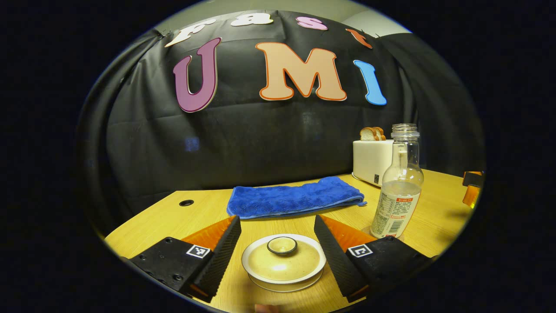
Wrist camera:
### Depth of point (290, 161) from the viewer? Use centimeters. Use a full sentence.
Seen from the camera, point (290, 161) lies at a depth of 49.8 centimeters.

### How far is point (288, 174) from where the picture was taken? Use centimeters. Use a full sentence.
Along the camera's viewing axis, point (288, 174) is 51.3 centimeters out.

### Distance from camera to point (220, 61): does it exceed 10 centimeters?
yes

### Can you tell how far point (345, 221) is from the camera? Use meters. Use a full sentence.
The estimated depth of point (345, 221) from the camera is 0.231 meters.

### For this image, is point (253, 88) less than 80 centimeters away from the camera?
yes

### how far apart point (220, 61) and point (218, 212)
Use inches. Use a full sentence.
A straight line from point (220, 61) to point (218, 212) would be 22.9 inches long.

